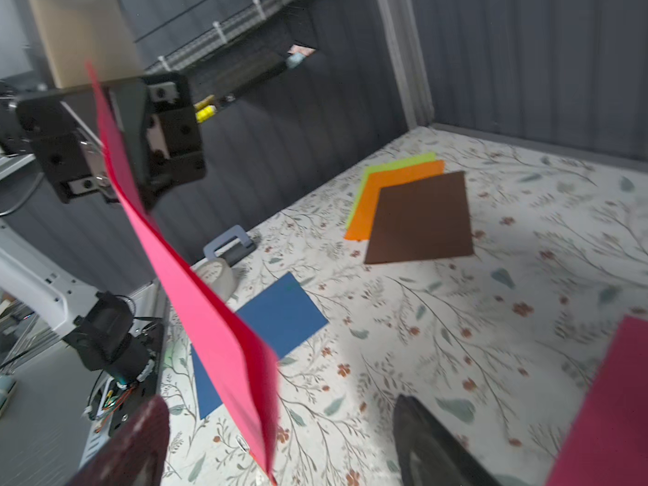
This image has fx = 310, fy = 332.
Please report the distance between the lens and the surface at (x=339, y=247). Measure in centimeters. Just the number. 55.7
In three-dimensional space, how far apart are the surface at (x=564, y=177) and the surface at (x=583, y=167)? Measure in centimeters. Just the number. 2.7
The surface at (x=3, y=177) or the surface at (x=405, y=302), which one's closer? surface at (x=405, y=302)
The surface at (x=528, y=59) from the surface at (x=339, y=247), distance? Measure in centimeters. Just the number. 41.8
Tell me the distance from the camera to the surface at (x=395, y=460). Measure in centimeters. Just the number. 29.3
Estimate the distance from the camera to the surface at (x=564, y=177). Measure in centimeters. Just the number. 47.8
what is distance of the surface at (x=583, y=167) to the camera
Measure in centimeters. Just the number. 47.9
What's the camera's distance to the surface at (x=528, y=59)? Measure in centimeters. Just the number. 54.6
